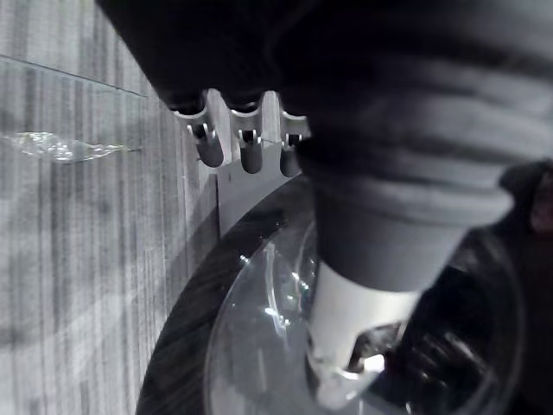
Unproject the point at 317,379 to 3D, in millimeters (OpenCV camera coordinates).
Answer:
(15, 75, 120)

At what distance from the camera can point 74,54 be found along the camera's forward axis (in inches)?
18.60

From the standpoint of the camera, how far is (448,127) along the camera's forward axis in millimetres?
50

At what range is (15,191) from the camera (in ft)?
1.374

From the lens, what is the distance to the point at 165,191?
1.940 feet

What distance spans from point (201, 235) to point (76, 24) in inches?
18.71

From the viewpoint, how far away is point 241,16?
5.8 cm

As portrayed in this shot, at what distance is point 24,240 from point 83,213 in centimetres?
9.1

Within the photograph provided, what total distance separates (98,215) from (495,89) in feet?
1.971

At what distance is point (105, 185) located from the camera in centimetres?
50.9

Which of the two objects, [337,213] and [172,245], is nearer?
[337,213]

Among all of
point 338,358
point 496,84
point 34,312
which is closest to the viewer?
point 496,84

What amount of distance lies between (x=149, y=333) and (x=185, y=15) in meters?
0.635

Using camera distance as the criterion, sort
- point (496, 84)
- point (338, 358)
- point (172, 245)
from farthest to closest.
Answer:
1. point (172, 245)
2. point (338, 358)
3. point (496, 84)

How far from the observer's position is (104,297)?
19.80 inches

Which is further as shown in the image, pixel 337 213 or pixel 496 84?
pixel 337 213

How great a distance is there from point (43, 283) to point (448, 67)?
1.994ft

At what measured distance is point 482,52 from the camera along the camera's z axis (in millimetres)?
41

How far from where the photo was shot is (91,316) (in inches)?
19.19

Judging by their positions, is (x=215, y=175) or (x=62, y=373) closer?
(x=62, y=373)

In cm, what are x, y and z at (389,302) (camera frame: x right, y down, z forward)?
(3.3, 2.7, 8.1)

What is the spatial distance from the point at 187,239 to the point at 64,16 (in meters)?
0.478

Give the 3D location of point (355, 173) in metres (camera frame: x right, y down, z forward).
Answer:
(0.017, -0.010, 0.060)
